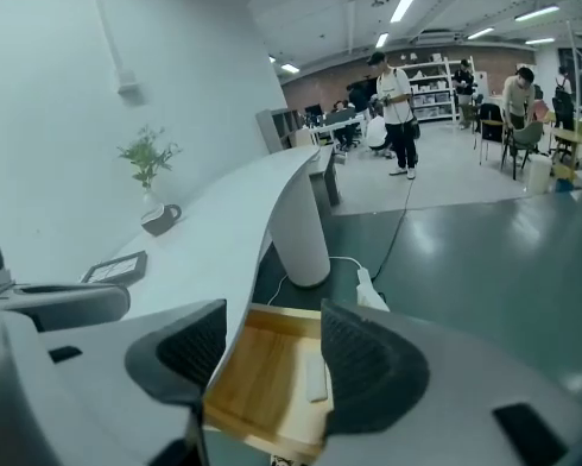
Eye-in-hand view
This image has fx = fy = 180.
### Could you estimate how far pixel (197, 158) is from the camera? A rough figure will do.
Roughly 74 centimetres

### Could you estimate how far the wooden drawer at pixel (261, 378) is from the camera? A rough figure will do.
Roughly 31 centimetres

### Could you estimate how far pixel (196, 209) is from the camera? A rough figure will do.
Roughly 53 centimetres

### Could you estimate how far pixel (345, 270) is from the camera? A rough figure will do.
Roughly 103 centimetres

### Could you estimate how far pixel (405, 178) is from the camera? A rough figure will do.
Roughly 173 centimetres

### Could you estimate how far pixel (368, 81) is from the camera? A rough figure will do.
Roughly 274 centimetres

